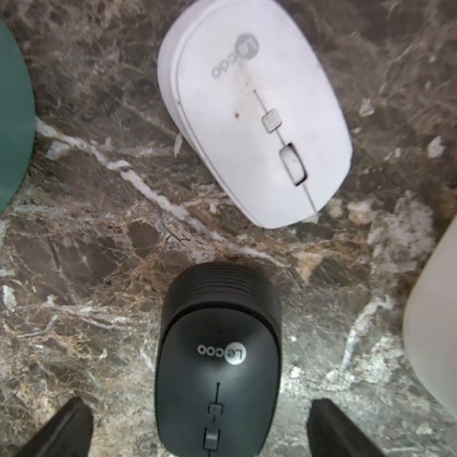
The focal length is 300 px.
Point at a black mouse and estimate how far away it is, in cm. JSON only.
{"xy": [219, 359], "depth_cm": 12.4}
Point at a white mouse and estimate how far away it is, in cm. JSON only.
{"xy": [248, 94], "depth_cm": 11.2}
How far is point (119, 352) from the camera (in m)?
0.16
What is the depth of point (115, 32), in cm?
14.1
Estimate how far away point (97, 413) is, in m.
0.16
